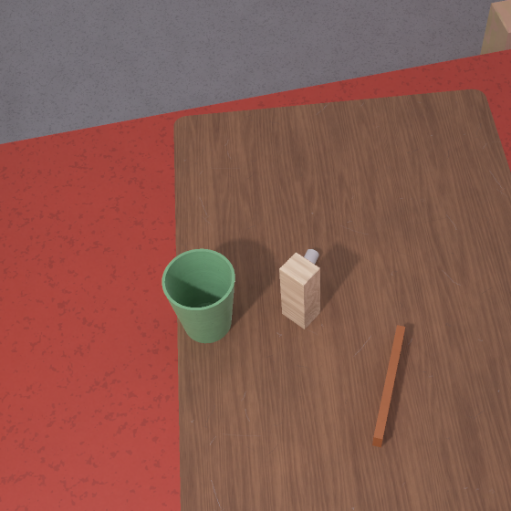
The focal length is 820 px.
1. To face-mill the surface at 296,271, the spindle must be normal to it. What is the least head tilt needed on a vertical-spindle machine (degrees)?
0°
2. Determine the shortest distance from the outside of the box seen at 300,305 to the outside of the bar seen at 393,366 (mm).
83 mm
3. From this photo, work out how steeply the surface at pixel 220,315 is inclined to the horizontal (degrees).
83°
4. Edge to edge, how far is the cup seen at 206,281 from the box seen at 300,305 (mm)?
44 mm
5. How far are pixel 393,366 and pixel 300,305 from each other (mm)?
111 mm
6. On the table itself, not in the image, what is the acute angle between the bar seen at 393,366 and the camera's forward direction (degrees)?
21°
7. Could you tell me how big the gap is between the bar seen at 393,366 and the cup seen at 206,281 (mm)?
167 mm
